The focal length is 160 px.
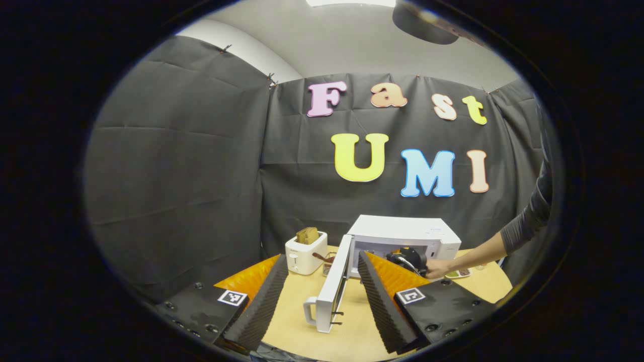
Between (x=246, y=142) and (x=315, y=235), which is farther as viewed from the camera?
(x=246, y=142)

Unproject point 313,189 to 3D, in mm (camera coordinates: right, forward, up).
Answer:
(-57, 1003, -48)

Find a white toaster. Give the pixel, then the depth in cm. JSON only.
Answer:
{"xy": [305, 253], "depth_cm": 59.6}

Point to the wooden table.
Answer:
(297, 322)

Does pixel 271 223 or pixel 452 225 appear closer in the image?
pixel 452 225

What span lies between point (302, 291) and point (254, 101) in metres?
1.361

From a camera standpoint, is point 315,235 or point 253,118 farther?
point 253,118

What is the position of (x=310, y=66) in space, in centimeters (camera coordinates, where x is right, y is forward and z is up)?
(-21.8, 214.7, 238.0)

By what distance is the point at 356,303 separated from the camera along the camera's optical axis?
0.431 m

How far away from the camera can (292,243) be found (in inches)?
25.92

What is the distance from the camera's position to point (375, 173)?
0.920 m

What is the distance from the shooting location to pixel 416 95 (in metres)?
0.842

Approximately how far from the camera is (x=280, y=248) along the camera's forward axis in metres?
1.057

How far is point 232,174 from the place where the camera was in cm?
87.0

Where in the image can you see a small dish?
[458,274]

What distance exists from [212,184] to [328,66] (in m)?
2.755

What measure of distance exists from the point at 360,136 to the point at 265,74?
1.094 meters

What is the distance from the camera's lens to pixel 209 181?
73.0 centimetres

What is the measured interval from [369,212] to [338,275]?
2.134 ft

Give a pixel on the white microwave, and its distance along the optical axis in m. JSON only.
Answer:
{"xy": [403, 231], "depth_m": 0.569}

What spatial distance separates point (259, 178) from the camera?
1.079 metres
